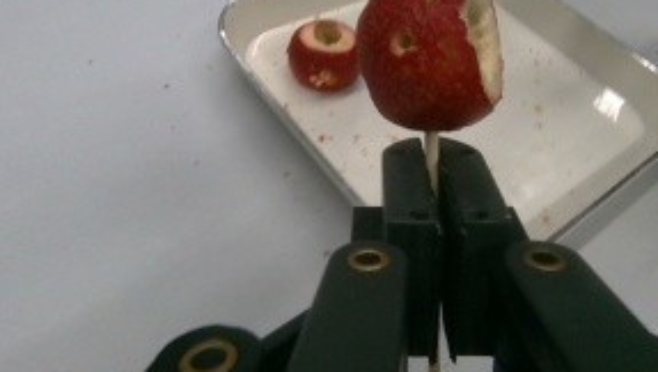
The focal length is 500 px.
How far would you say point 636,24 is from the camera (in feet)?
0.822

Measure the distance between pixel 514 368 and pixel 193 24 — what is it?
0.640 feet

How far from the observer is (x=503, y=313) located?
2.70 inches

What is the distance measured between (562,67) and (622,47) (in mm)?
26

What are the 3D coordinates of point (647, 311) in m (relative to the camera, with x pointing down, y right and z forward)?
(0.040, 0.101, 0.151)

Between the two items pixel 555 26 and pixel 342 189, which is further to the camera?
pixel 555 26

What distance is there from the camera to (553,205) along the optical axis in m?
0.170

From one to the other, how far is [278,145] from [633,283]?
0.129 meters

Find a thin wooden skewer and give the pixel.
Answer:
[432,148]

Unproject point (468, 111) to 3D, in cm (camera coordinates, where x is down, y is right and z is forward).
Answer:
(-1.2, 2.3, 7.9)

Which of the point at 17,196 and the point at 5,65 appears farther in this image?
the point at 5,65

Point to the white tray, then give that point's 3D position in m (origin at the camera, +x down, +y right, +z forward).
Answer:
[624, 67], at (-0.052, 0.130, 0.204)

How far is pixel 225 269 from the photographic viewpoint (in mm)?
150

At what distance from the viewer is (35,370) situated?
132mm

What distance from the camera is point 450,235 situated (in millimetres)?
80

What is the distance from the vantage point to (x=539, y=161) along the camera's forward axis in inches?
7.13

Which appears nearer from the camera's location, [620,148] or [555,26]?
[620,148]

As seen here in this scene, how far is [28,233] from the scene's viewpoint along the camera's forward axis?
0.153m

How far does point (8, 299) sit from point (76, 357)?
2.6 cm
